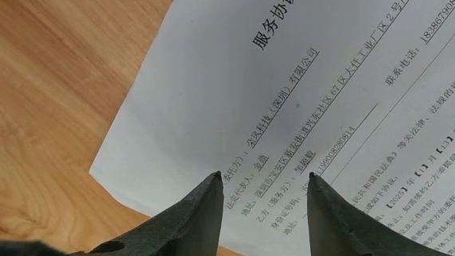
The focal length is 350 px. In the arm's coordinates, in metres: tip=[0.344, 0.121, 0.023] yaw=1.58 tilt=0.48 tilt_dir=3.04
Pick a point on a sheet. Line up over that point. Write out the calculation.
Sheet: pixel (370, 67)
Spot straight below the gripper: (263, 167)
Gap right in the picture ≈ 0.043 m
Gap up in the picture ≈ 0.048 m
Picture right, in the arm's axes = (cos(yaw), sin(yaw)) = (cos(1.58), sin(1.58)) = (-0.009, 1.000)
Picture up, in the arm's axes = (-sin(yaw), cos(yaw)) = (-1.000, -0.009)
Move = gap right × picture right + gap up × picture up = 0.043 × (-0.009, 1.000) + 0.048 × (-1.000, -0.009) = (-0.048, 0.043) m
Goal = tip + move = (0.344, 0.121) + (-0.048, 0.043) = (0.296, 0.164) m
Distance to move = √((-0.048)² + 0.043²) = 0.064 m
Lined up before the move (within 0.02 m)? 0.064 ≥ 0.02, so no
